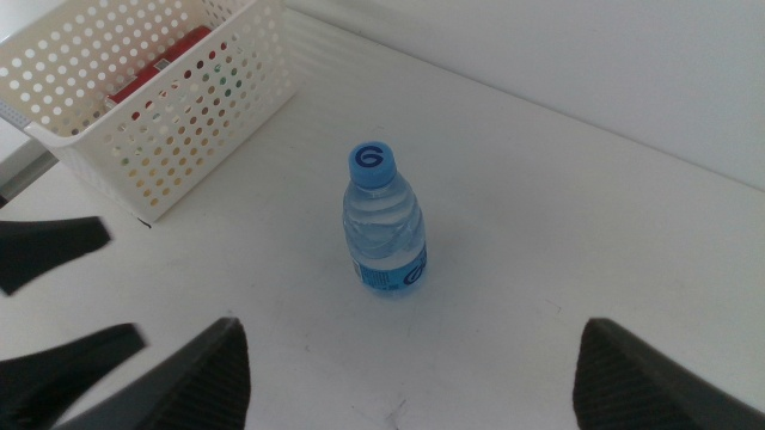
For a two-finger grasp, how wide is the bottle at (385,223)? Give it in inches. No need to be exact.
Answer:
My estimate is 2 in.
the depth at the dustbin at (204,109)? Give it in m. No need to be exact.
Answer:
0.53 m, roughly.
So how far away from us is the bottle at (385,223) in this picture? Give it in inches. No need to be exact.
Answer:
The depth is 15 in.
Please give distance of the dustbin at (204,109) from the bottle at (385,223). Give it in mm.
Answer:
Around 252 mm, point to point.
